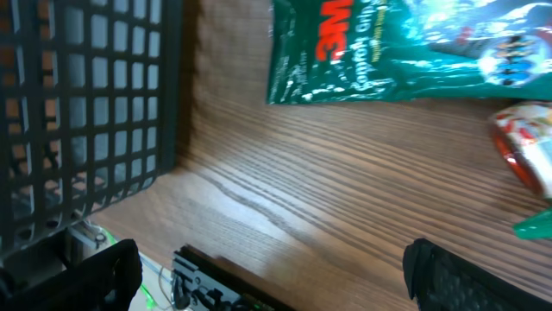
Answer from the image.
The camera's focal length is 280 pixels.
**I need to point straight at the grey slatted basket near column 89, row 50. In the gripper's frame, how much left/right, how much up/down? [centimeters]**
left 16.6 centimeters, up 4.8 centimeters

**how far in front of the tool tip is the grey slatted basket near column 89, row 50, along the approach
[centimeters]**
approximately 19.1 centimeters

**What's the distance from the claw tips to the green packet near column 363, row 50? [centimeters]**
approximately 20.5 centimeters

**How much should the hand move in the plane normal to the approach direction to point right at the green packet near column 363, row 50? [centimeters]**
right 7.5 centimeters, up 4.8 centimeters

